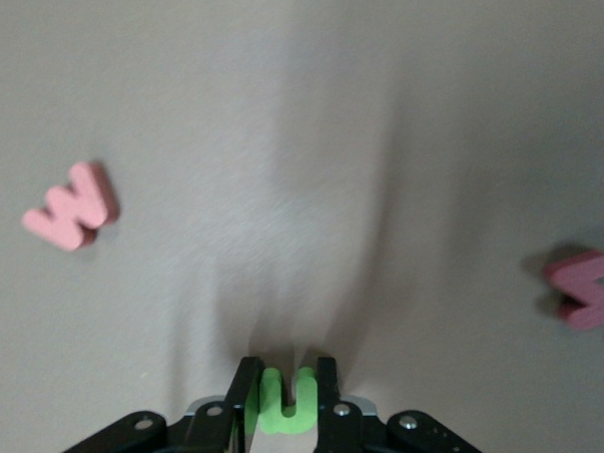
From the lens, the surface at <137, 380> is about 16.4 centimetres away.
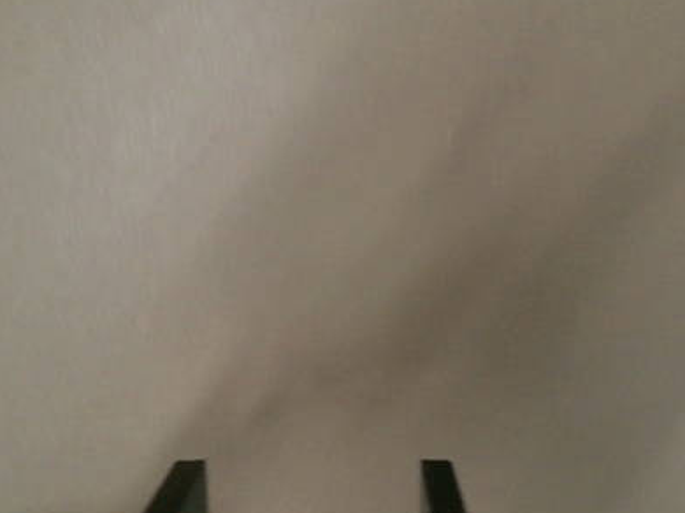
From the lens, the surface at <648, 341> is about 23.1 centimetres away.
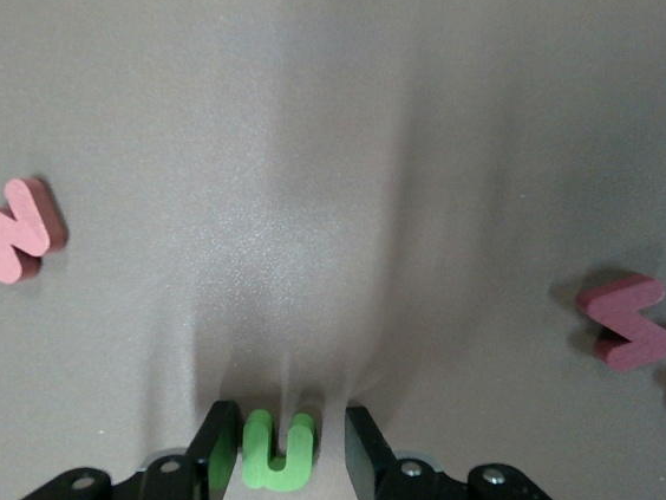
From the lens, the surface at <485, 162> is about 13.9 centimetres away.
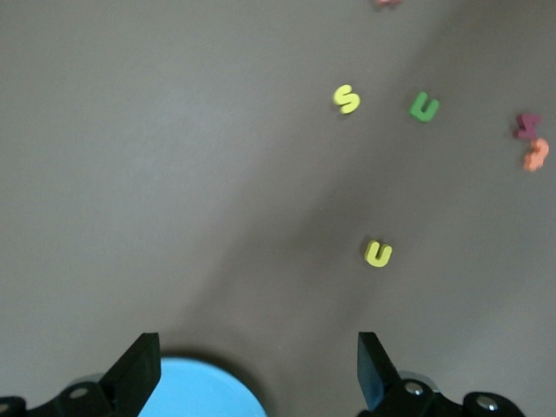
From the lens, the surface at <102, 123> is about 29.7 centimetres away.
